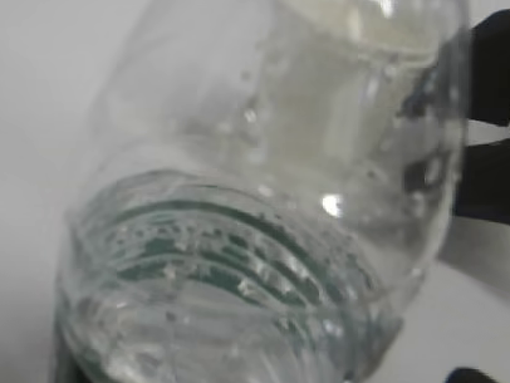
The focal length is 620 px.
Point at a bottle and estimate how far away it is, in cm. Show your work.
Location: (299, 197)
Opposite edges: (65, 220), (424, 271)
Size in the image = sqrt((424 - 65)^2 + (271 - 220)^2) = 363 px
True size ≈ 14.6 cm
Depth = focal length * true size / size in the image = 620 * 14.6 / 363 = 24.9 cm
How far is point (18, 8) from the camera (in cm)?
35.3
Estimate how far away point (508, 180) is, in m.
0.24
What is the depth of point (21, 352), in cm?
18.7
